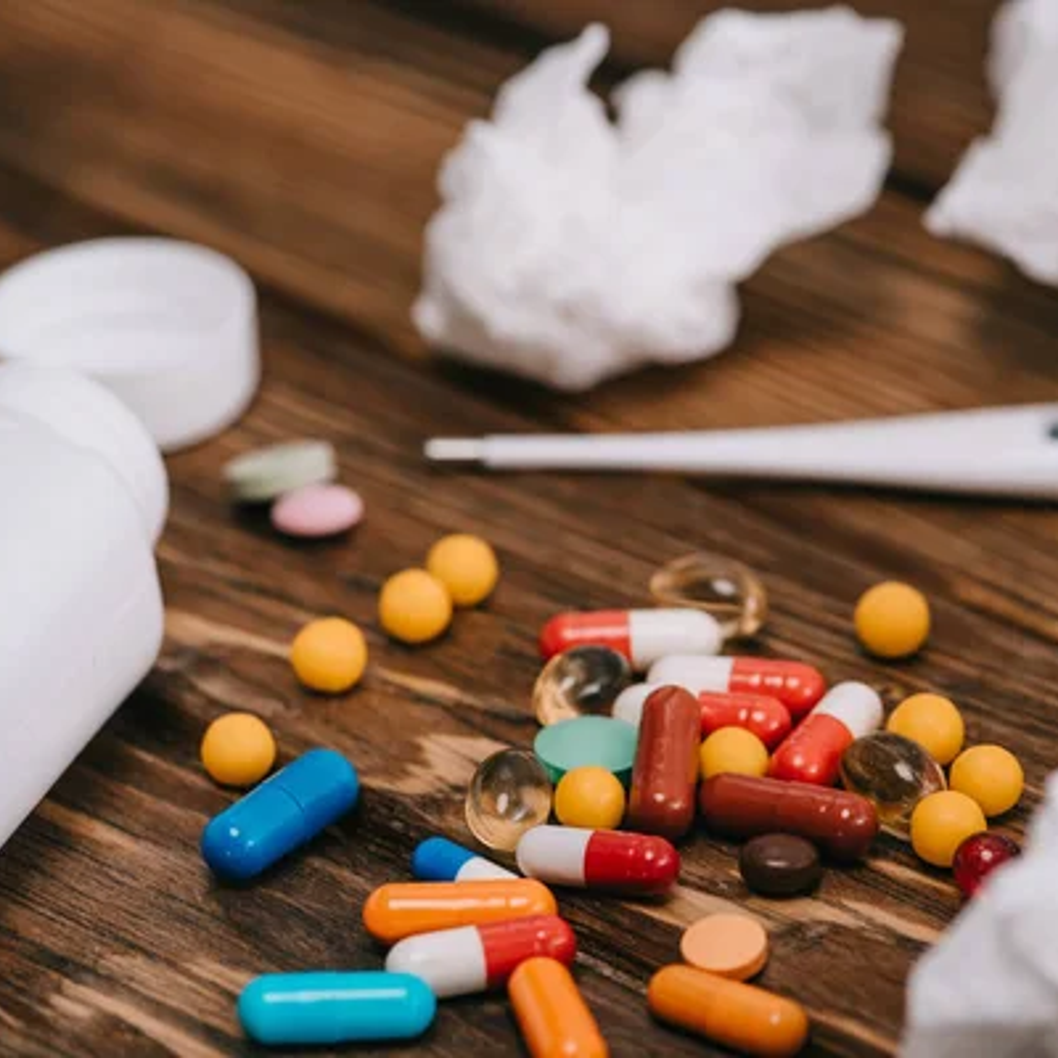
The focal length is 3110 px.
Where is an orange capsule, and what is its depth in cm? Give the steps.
Location: (450, 905)
Edges: (363, 913), (554, 897)
Size in pixels = sqrt((554 - 363)^2 + (913 - 897)^2) = 192 px
Actual size ≈ 2.0 cm
Distance = focal length * actual size / size in pixels = 3110 * 2.0 / 192 = 32.4 cm
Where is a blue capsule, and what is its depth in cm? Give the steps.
Location: (334, 1006)
Edges: (236, 1009), (432, 1003)
Size in pixels = sqrt((432 - 236)^2 + (1009 - 1003)^2) = 196 px
Actual size ≈ 1.9 cm
Distance = focal length * actual size / size in pixels = 3110 * 1.9 / 196 = 30.1 cm
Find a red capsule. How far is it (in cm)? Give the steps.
Location: (744, 678)
Edges: (651, 667), (823, 689)
Size in pixels = sqrt((823 - 651)^2 + (689 - 667)^2) = 173 px
Actual size ≈ 1.9 cm
Distance = focal length * actual size / size in pixels = 3110 * 1.9 / 173 = 34.2 cm
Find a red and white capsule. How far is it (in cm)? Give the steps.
Location: (480, 953)
Edges: (387, 969), (575, 937)
Size in pixels = sqrt((575 - 387)^2 + (969 - 937)^2) = 191 px
Actual size ≈ 1.9 cm
Distance = focal length * actual size / size in pixels = 3110 * 1.9 / 191 = 30.9 cm
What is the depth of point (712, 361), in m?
0.414
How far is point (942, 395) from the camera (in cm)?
40.7
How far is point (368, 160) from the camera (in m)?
0.454
